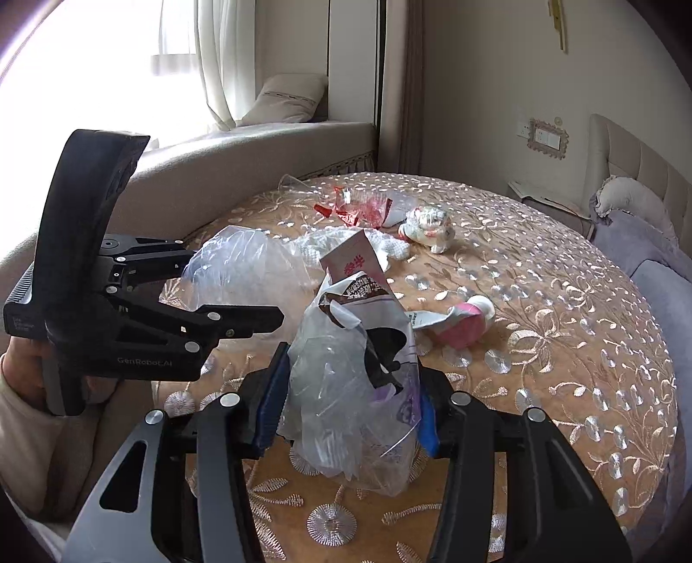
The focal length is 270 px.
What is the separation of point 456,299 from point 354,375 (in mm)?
178

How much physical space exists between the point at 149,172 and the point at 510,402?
1.549 ft

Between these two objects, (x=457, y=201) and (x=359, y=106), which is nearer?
(x=457, y=201)

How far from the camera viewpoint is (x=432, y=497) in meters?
0.103

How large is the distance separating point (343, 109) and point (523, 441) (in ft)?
4.480

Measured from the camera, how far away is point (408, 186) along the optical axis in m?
0.545

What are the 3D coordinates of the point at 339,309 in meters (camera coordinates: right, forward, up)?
(-0.002, 0.104, -0.010)

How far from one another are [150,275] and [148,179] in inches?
8.90

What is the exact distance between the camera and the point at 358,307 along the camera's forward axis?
106 mm

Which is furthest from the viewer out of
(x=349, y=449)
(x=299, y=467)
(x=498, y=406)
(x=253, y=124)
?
(x=253, y=124)

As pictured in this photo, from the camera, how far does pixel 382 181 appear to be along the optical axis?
56.7cm

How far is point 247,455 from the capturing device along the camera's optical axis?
62mm

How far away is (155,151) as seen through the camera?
650 millimetres

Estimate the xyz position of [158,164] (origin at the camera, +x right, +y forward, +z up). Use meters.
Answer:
(-0.273, 0.288, 0.175)

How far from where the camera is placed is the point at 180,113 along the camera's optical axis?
2.761 feet

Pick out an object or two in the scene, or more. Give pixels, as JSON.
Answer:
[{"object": "crumpled film-and-wrapper wad", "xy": [359, 368]}]

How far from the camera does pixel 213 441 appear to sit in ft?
0.180

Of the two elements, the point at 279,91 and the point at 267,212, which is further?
the point at 279,91
